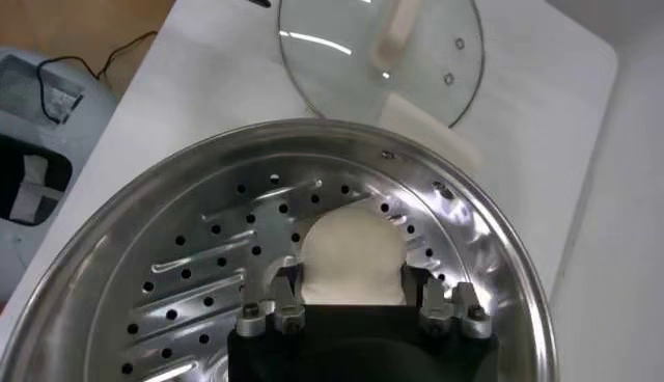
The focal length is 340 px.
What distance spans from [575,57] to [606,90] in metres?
0.074

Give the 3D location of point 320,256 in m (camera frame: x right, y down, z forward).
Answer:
(-0.011, 0.043, 0.227)

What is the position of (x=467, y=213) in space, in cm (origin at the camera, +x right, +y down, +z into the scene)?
(8.3, 1.3, 21.3)

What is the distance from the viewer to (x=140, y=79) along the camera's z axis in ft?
1.238

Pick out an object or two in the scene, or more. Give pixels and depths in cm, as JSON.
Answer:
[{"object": "baozi", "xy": [351, 260], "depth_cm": 22.5}, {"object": "perforated floor", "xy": [186, 280], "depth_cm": 25.1}]

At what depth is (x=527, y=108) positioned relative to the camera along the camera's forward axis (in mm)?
482

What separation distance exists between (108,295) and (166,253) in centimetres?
4.5

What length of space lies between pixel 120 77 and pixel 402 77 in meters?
0.993

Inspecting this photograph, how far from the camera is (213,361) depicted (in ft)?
0.823

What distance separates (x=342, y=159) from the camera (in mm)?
256

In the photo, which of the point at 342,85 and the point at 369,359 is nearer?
the point at 369,359

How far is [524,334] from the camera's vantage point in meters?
0.212

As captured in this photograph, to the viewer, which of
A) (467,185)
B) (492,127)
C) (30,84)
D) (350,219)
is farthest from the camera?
(30,84)

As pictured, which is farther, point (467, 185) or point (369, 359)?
point (467, 185)

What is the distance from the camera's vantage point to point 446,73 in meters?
0.447

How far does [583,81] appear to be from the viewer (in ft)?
1.672

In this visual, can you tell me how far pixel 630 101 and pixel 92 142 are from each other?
3.492ft

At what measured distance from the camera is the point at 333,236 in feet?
0.753
